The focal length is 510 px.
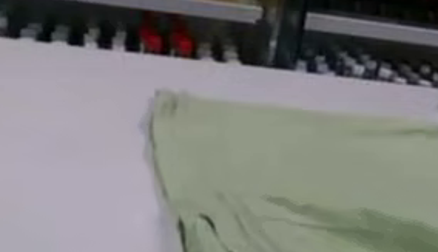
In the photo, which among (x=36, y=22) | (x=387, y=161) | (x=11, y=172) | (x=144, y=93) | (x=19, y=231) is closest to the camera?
(x=19, y=231)

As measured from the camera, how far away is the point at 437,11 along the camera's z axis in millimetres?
1388

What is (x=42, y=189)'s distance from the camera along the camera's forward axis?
12.61 inches

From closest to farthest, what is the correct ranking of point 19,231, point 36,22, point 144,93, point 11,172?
point 19,231, point 11,172, point 144,93, point 36,22

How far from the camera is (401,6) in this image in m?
1.36

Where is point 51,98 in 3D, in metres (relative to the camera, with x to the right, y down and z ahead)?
(-0.138, -0.022, 0.437)

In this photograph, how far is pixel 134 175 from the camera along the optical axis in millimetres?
348

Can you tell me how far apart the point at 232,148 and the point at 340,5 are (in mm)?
1054

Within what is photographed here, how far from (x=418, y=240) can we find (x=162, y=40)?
1.13 m

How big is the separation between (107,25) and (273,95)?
3.411 feet

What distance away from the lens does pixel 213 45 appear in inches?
58.20

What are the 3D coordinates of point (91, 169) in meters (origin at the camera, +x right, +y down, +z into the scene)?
(-0.085, 0.030, 0.348)

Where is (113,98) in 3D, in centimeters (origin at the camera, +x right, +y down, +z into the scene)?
(-9.1, -2.3, 45.6)

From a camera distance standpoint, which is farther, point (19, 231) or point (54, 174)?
point (54, 174)

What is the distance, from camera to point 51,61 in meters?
0.51

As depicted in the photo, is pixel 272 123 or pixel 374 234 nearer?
pixel 374 234

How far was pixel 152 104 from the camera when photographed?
0.45 meters

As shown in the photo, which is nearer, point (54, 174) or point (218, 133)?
point (54, 174)

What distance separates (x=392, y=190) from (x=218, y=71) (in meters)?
0.25

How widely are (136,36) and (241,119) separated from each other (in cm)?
102.3

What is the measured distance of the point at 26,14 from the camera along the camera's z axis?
1420 millimetres

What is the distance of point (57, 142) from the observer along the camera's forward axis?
0.37 m

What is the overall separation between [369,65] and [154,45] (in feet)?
2.00
